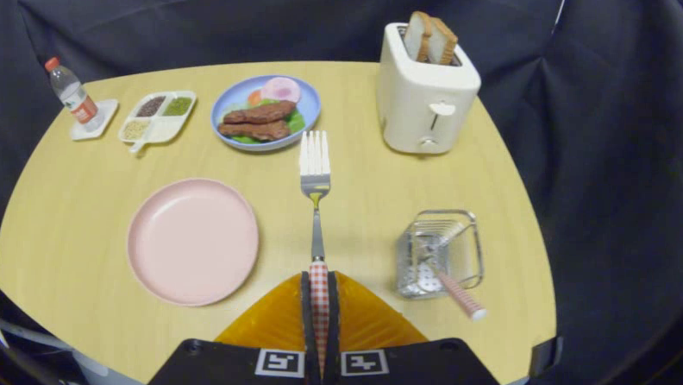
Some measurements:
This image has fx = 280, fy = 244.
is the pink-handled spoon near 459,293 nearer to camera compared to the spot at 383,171 yes
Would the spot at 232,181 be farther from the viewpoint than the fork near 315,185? yes
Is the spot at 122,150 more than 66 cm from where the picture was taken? no
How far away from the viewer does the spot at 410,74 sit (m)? 0.321 m
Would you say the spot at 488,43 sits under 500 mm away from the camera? no
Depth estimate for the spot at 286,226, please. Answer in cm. 37.2 cm
